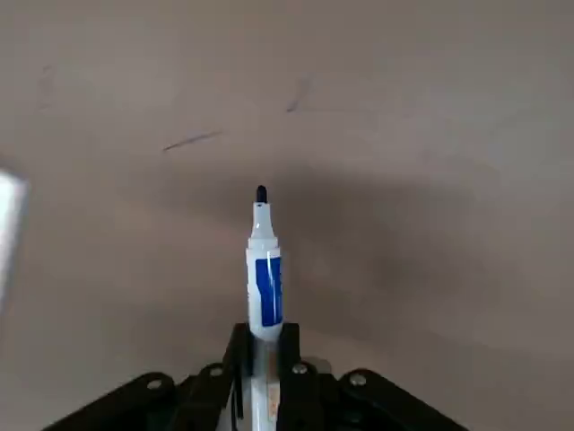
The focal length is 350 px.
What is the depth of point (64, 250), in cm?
26.5
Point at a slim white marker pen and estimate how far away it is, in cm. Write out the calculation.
Pixel: (262, 253)
Opposite edges: (248, 309), (282, 307)
Size in pixels = sqrt((282 - 248)^2 + (309 - 307)^2) = 34 px
Real size: about 1.3 cm
Depth = focal length * real size / size in pixels = 350 * 1.3 / 34 = 13.4 cm
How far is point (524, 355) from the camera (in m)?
0.18
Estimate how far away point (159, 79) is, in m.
0.23
